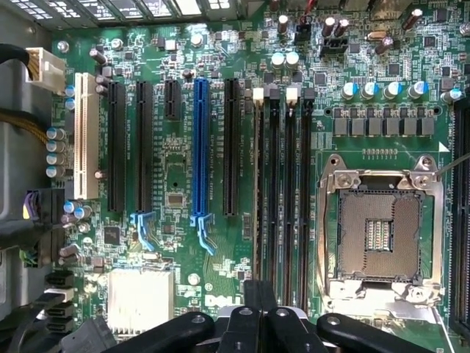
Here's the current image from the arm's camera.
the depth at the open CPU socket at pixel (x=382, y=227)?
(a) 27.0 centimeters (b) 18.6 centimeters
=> (b) 18.6 centimeters
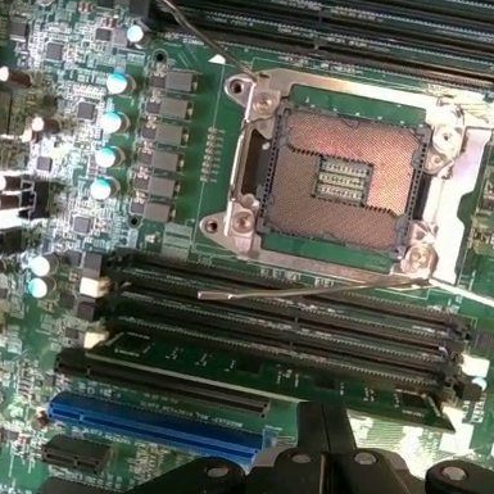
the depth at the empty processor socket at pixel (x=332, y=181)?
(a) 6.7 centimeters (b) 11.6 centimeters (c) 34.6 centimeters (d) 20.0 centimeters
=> (d) 20.0 centimeters
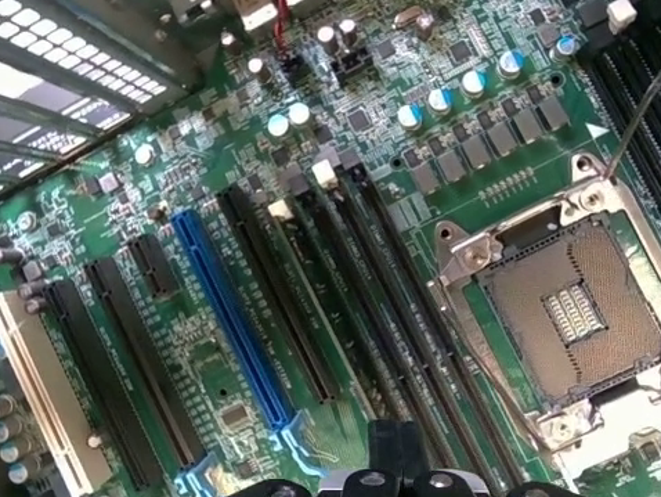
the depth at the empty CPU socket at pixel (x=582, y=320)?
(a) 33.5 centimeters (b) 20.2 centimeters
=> (b) 20.2 centimeters
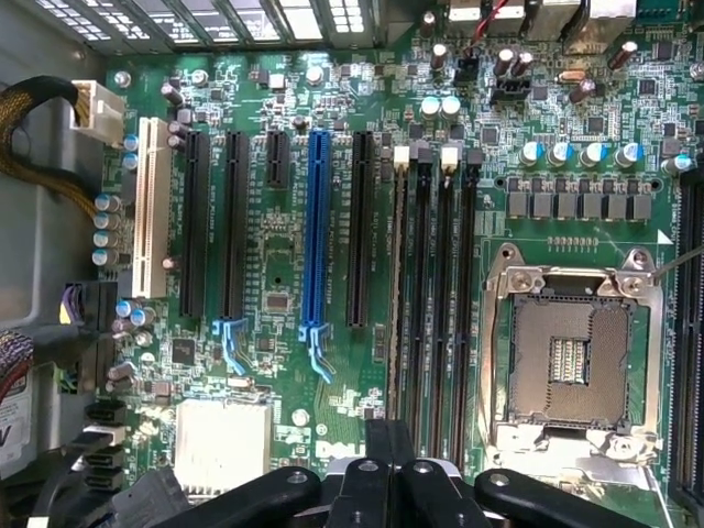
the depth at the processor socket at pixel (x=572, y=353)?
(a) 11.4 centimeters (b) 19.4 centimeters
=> (b) 19.4 centimeters
